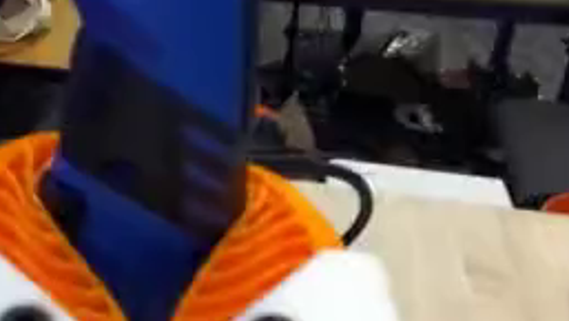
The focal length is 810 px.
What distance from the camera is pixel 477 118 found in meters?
2.429

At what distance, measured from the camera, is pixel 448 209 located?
901 mm

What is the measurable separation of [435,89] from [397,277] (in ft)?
5.773

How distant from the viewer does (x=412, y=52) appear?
2.523 m

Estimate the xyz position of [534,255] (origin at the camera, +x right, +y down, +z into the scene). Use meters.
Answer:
(0.233, 0.089, 0.844)

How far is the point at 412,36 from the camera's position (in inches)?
101.14

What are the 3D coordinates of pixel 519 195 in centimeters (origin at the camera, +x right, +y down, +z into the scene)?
(39.0, 5.7, 148.9)

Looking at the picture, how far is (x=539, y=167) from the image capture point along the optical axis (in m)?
1.576

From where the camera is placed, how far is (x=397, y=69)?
2530 mm

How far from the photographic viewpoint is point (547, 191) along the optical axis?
58.64 inches

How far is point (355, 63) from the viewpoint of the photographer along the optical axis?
256.9cm

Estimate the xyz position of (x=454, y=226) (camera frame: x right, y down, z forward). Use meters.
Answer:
(0.166, 0.065, 0.868)

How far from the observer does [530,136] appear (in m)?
1.692
